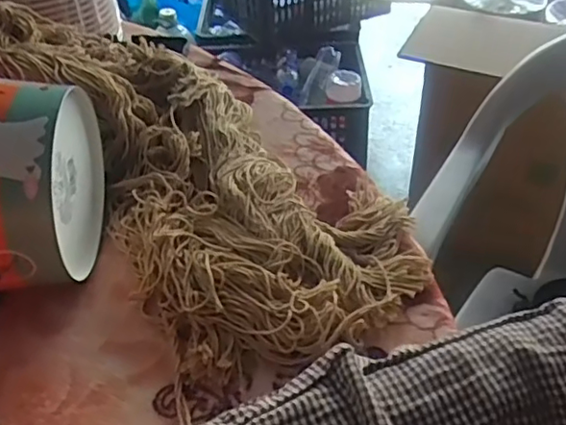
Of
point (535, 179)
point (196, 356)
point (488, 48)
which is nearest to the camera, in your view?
point (196, 356)

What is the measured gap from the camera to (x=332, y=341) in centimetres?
37.9

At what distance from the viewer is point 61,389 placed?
0.376 metres

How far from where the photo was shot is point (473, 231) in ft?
4.545

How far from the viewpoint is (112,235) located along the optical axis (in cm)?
45.7

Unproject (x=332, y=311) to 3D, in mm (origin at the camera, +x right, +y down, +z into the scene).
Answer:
(32, 62, 383)

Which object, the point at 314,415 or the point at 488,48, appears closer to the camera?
the point at 314,415

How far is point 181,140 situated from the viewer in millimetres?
492

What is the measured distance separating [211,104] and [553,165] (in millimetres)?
902

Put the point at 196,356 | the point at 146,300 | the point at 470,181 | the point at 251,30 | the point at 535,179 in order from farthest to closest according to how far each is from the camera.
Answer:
1. the point at 251,30
2. the point at 535,179
3. the point at 470,181
4. the point at 146,300
5. the point at 196,356

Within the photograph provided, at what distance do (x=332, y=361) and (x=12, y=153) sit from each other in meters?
0.212

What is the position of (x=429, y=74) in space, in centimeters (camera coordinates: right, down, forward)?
(25.0, -23.6, 101.6)

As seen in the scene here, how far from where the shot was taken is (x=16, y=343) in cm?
40.3

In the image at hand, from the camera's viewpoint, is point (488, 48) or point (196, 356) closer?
point (196, 356)

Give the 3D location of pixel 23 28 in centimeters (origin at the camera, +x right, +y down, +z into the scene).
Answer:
(-21.7, -15.4, 50.6)

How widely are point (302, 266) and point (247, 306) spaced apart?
0.052m

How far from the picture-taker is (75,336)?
404mm

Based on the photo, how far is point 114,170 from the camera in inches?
19.64

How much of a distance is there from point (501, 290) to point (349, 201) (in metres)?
0.482

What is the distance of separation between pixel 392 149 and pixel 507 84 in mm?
1020

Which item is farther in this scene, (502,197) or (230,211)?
(502,197)

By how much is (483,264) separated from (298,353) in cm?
119.7

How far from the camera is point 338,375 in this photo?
0.989 feet
